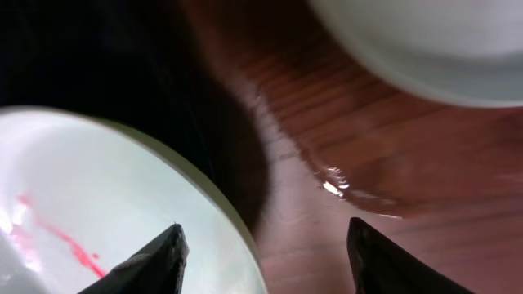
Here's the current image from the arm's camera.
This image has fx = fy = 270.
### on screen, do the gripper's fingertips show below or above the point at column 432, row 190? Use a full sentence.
In the 2D image, the gripper's fingertips are below the point at column 432, row 190.

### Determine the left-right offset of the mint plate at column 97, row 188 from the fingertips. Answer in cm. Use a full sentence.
Lining my fingers up with the mint plate at column 97, row 188 takes a sideways move of 9.4 cm left.

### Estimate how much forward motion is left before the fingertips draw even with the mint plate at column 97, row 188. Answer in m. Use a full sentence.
Moving straight along its axis, the tool tip reaches the level of the mint plate at column 97, row 188 after 0.056 m.

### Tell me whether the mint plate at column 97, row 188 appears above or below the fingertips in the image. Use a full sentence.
The mint plate at column 97, row 188 appears above the fingertips in the image.

